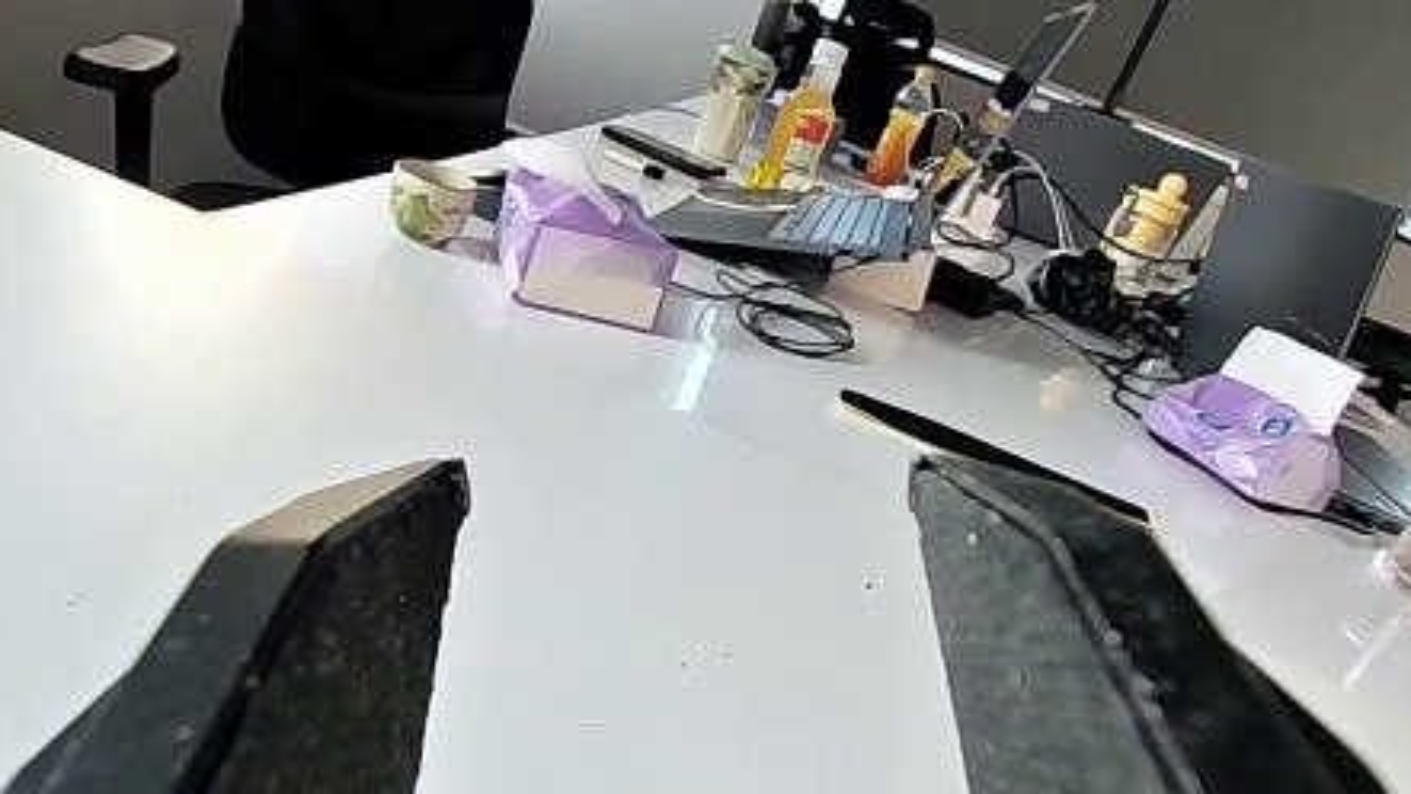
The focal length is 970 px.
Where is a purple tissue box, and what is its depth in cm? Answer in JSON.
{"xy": [577, 264], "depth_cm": 60.0}
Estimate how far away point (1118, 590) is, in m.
0.067
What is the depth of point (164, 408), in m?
0.371
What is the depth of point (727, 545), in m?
0.426
